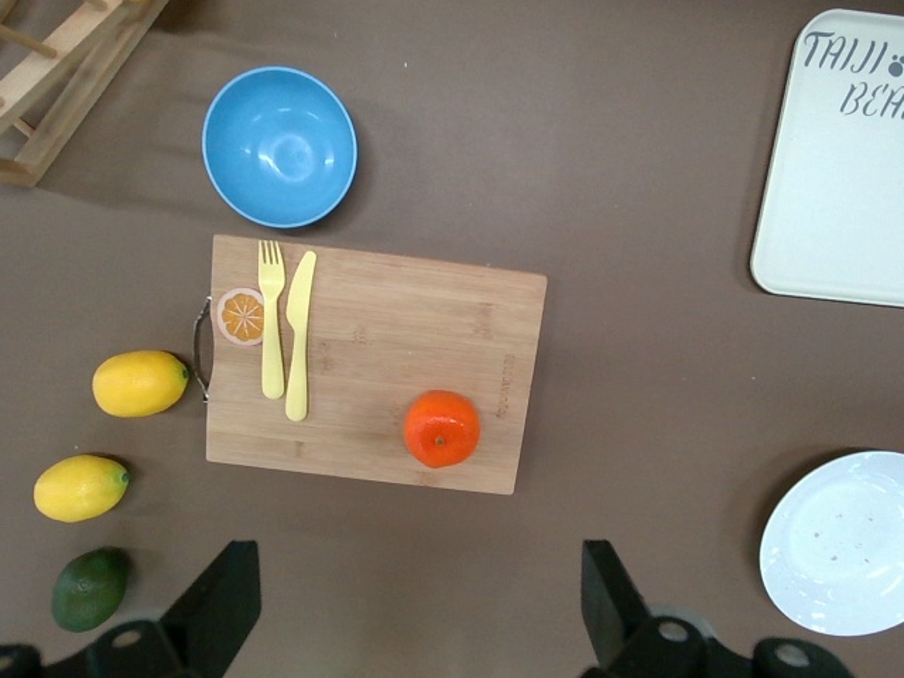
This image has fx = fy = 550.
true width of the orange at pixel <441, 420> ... 7.2 cm
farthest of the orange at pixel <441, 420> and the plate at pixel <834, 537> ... the plate
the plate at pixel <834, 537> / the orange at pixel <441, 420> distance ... 47.8 cm
